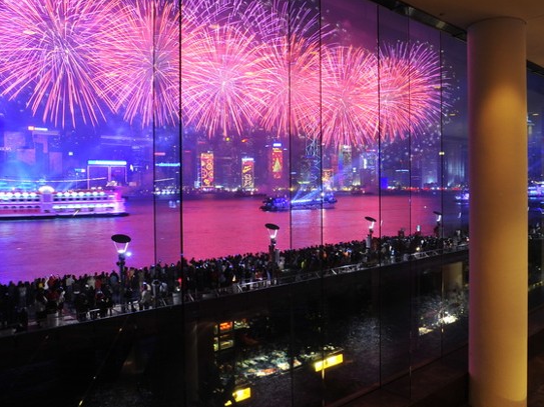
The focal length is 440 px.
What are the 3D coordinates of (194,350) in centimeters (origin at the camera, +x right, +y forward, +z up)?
(-137, 827, -266)

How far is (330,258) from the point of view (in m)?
12.7

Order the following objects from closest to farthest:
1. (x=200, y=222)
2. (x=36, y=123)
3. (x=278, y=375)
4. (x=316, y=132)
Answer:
1. (x=278, y=375)
2. (x=316, y=132)
3. (x=36, y=123)
4. (x=200, y=222)

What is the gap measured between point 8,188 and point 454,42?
14906mm

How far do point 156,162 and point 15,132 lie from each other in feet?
33.9

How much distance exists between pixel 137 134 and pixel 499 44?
7.94 metres

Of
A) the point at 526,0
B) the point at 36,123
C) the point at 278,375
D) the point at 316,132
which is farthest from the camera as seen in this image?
the point at 36,123

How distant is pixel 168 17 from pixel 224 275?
7.31 meters

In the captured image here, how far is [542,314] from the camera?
7734 mm

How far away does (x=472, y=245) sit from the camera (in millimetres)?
4938

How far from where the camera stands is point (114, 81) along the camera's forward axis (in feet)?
26.0

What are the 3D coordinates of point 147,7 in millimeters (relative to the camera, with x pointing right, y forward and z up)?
(-1985, 7306, 3191)

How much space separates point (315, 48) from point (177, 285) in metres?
6.81

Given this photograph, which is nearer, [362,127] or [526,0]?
[526,0]

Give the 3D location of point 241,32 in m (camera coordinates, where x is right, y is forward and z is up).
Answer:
(-0.45, 6.88, 2.67)

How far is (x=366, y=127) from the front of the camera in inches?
329

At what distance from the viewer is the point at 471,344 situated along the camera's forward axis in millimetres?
5142

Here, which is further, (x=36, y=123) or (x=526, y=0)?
(x=36, y=123)

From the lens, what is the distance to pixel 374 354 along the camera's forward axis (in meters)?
6.92

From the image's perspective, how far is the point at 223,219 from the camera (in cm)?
4685

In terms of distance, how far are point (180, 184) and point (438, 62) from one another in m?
5.72

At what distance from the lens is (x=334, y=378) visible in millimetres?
5945

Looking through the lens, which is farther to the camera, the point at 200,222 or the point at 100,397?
the point at 200,222
